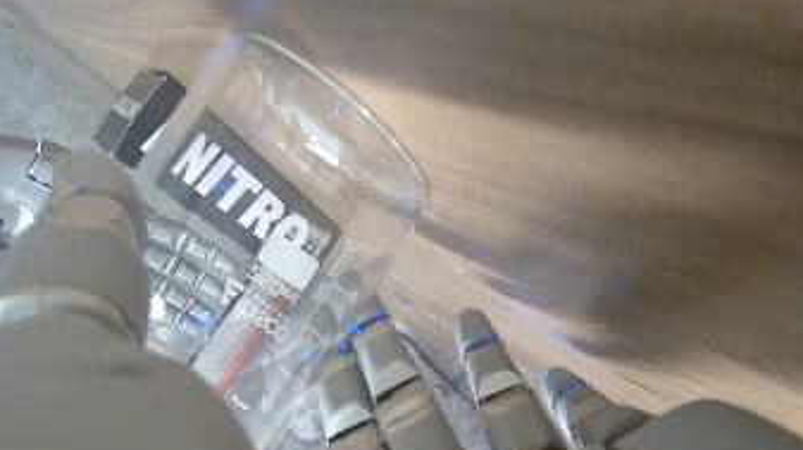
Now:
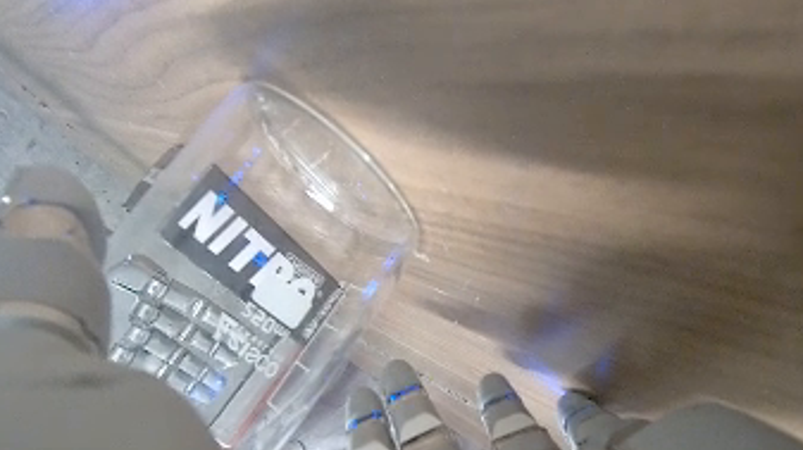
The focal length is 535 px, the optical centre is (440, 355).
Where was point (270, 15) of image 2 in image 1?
out of view
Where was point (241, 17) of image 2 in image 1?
out of view
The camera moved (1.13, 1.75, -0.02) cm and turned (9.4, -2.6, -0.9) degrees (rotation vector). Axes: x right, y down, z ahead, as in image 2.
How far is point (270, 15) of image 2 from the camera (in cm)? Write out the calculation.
Match in image 1: out of view, so can't triangulate
Depth: about 11.2 cm
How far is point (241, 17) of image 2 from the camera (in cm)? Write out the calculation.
Match in image 1: out of view, so can't triangulate
Depth: about 12.0 cm
